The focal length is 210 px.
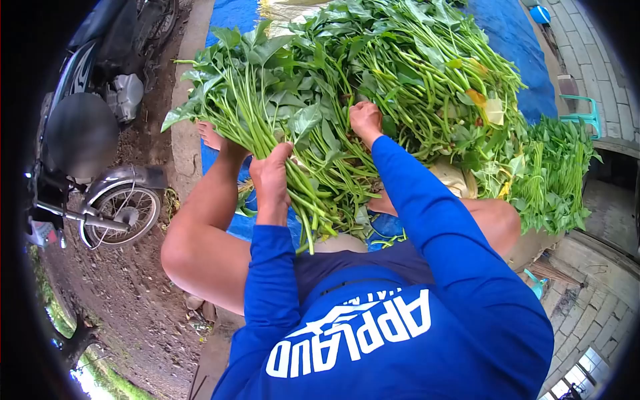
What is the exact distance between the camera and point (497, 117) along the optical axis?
1.187 feet

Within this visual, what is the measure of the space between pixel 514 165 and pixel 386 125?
0.543 m

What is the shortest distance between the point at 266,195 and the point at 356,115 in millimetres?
304

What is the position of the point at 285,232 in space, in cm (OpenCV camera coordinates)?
(-9.6, 4.8, 36.1)

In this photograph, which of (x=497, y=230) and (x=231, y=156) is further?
(x=231, y=156)

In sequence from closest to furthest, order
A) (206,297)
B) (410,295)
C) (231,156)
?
1. (410,295)
2. (206,297)
3. (231,156)

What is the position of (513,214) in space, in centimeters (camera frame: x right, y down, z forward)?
(36.9, 1.6, 31.6)

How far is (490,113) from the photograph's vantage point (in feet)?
1.189

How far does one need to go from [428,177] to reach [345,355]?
0.978 ft

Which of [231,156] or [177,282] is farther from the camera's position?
[231,156]

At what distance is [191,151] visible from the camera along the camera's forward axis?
0.587m

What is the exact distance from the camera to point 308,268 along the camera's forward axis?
434 mm

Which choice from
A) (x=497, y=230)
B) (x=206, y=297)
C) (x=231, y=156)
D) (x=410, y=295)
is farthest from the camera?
(x=231, y=156)

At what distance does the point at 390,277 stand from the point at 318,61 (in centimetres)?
58.0

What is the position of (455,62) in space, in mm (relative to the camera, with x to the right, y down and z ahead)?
(291, -358, 356)

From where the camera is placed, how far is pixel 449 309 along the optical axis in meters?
0.184

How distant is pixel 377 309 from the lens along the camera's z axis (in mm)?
240

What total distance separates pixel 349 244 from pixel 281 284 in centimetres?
40.8

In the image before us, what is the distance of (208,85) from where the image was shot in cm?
29.1

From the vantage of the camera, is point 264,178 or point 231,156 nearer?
point 264,178

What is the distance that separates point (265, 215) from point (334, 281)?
7.02 inches

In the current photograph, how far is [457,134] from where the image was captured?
0.466m

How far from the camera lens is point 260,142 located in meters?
0.352
